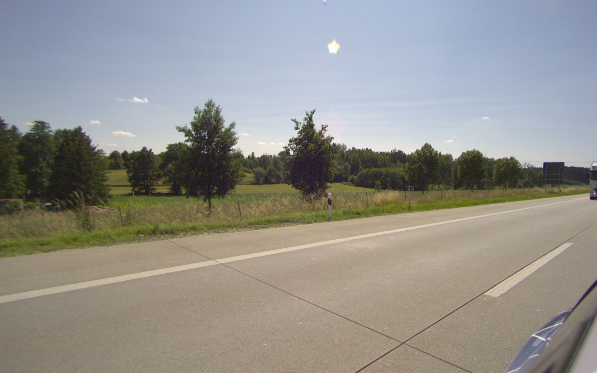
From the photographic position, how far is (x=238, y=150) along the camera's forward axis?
23913 millimetres

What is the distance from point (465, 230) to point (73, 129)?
8192 centimetres

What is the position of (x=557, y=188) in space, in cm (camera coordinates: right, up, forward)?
(4365, -83, 5121)

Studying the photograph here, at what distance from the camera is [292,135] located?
97.7ft

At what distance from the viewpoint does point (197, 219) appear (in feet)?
43.9

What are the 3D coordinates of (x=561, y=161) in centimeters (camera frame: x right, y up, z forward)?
(4483, 349, 5187)

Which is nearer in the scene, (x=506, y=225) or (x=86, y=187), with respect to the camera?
(x=506, y=225)

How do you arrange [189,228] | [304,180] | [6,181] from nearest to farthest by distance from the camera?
[189,228] → [304,180] → [6,181]

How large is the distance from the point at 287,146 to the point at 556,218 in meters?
20.6

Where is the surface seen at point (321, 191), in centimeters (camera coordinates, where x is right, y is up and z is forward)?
(255, -77, 2859)

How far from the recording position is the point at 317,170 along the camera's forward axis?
27706mm

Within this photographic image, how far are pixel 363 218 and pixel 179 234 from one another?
7.39 metres

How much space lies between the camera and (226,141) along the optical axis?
74.0ft

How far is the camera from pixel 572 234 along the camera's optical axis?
923 centimetres

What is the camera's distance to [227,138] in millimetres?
22390

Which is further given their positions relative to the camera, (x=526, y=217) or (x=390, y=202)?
(x=390, y=202)

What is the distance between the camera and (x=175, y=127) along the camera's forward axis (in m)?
23.1

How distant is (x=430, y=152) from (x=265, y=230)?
128 ft

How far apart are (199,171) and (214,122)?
388 centimetres

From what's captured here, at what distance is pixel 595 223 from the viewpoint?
1185 centimetres

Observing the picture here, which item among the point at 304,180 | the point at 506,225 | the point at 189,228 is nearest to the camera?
the point at 189,228

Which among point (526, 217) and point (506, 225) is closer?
point (506, 225)

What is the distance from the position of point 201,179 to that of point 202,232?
1254cm
